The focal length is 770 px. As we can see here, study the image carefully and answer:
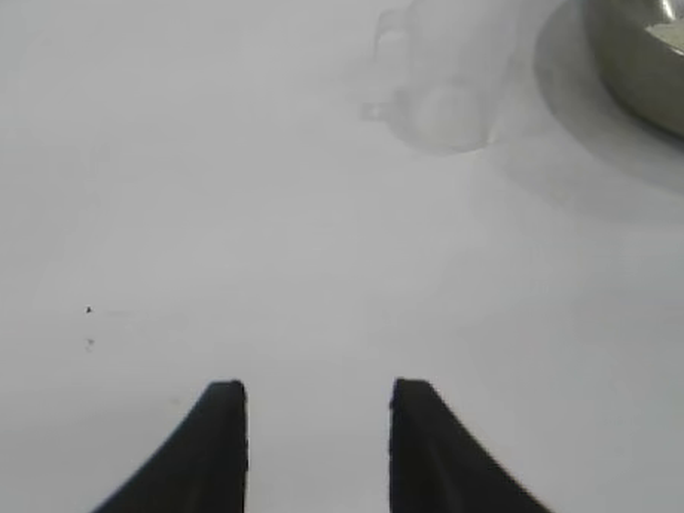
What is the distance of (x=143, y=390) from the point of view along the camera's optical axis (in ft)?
1.241

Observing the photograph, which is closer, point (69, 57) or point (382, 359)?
point (382, 359)

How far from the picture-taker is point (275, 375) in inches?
15.06

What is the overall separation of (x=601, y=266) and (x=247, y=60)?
267 mm

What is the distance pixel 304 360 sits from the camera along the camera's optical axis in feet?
1.269

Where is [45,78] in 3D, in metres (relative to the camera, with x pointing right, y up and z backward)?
(-0.200, 0.120, -0.515)

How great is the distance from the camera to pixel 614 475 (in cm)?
35.1

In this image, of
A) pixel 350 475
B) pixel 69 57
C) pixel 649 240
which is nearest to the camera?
pixel 350 475

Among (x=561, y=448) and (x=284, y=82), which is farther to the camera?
(x=284, y=82)

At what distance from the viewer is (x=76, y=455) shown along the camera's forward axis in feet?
1.177

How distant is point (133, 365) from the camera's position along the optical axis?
1.269 feet

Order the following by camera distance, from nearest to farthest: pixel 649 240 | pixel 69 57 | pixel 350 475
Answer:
1. pixel 350 475
2. pixel 649 240
3. pixel 69 57

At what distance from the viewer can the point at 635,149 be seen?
0.466 m

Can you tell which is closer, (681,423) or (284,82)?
(681,423)

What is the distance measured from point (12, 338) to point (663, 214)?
1.180 feet

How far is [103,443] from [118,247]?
117 mm

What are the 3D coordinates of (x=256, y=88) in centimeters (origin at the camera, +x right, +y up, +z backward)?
(-5.6, 11.1, -50.5)

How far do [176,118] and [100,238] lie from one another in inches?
3.99

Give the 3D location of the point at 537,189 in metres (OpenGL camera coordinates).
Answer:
(0.113, 0.039, -0.450)

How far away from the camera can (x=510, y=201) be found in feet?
1.459

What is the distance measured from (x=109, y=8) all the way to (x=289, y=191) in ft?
0.731

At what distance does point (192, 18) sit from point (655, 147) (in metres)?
0.322

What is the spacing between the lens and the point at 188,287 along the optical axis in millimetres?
414
